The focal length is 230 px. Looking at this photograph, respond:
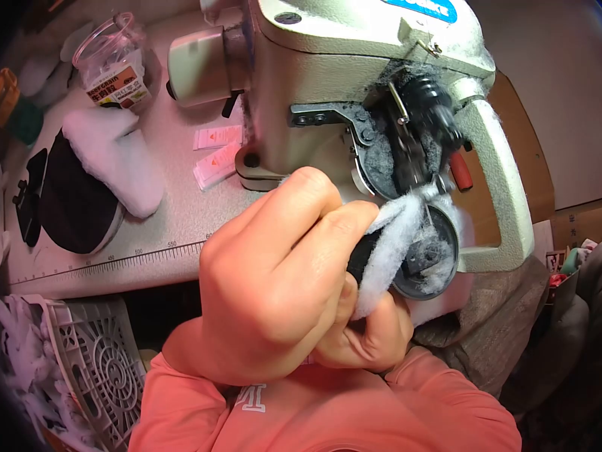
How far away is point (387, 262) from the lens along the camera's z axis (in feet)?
0.365

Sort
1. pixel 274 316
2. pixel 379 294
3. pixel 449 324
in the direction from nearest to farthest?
pixel 274 316
pixel 379 294
pixel 449 324

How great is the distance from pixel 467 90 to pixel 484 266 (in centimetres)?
11.0

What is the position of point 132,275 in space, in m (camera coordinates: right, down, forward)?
(-0.211, 0.062, 0.228)

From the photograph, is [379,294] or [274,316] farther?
[379,294]

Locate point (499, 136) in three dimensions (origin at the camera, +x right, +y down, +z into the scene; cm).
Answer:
(10.9, -5.0, 8.5)

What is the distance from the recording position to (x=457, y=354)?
28.4 cm

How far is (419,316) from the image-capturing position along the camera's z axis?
0.618 feet

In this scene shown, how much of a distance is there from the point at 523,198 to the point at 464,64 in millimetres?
79

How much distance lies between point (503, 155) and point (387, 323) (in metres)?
0.115

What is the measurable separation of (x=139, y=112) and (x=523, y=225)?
423mm

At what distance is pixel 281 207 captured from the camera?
80 millimetres

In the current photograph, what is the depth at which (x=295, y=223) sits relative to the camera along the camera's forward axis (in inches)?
3.20

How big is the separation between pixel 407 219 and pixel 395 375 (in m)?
0.252

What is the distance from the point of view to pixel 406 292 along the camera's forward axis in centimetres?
11.9

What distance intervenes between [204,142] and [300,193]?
0.231 m

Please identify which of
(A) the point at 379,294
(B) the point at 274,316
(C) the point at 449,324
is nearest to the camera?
(B) the point at 274,316

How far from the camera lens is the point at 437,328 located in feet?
0.844

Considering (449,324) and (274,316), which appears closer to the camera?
(274,316)

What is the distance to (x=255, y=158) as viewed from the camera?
20.6cm

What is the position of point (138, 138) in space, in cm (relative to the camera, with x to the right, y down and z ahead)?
(-20.8, -10.7, 22.4)

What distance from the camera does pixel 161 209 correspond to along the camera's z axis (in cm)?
24.2

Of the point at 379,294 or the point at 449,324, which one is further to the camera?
the point at 449,324
